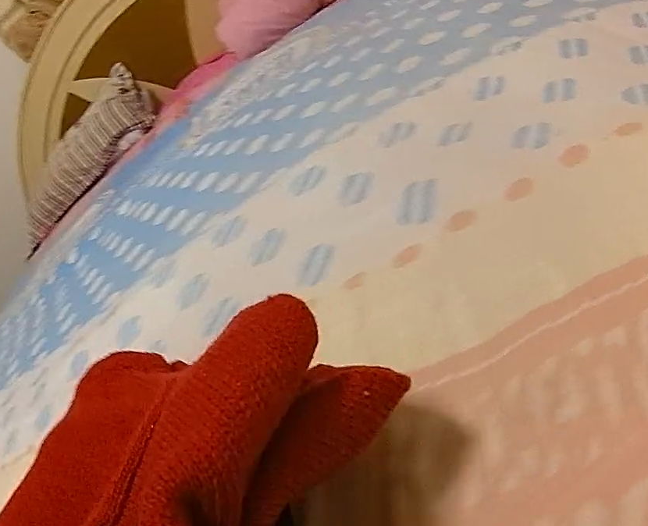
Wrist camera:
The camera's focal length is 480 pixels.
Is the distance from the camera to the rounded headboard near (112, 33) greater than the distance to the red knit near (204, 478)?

yes

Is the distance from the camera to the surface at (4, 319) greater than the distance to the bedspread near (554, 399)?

yes

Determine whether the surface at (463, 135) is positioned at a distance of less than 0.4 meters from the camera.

yes

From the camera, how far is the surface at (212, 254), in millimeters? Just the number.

355

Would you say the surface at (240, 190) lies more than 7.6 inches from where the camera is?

yes

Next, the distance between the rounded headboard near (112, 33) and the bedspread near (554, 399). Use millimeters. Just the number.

1733

